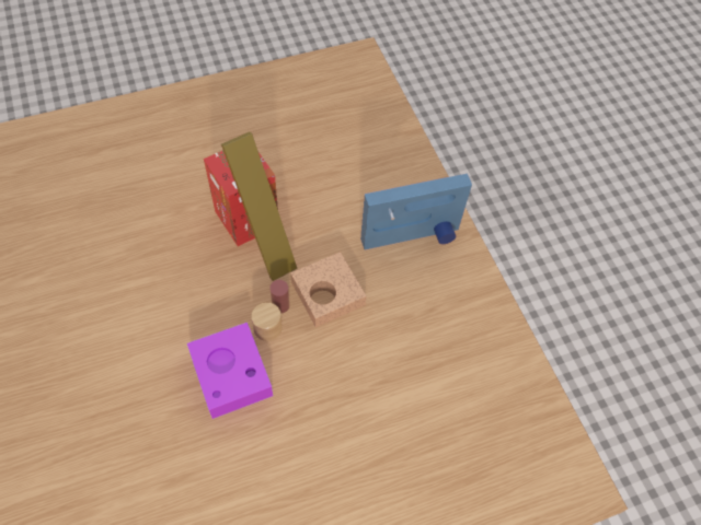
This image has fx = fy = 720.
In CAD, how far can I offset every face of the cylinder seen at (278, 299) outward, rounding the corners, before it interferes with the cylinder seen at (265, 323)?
About 0.7 cm.
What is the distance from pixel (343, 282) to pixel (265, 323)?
About 12.7 cm.
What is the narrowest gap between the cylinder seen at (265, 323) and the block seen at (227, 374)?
About 0.7 cm.
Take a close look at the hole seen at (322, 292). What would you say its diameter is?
About 3.8 cm.
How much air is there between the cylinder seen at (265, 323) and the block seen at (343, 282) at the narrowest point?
About 4.0 cm.
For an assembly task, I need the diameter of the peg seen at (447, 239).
About 2.8 cm.
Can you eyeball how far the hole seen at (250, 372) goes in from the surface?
About 1.3 cm.
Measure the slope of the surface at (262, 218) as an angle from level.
About 61 deg.
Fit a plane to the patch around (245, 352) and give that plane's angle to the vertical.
About 90 deg.
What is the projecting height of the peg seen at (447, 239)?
About 2.3 cm.
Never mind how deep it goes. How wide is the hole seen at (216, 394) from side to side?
About 1.1 cm.
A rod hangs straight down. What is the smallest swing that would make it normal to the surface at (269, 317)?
About 0 deg.
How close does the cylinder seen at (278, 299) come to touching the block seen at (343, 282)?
About 1.6 cm.
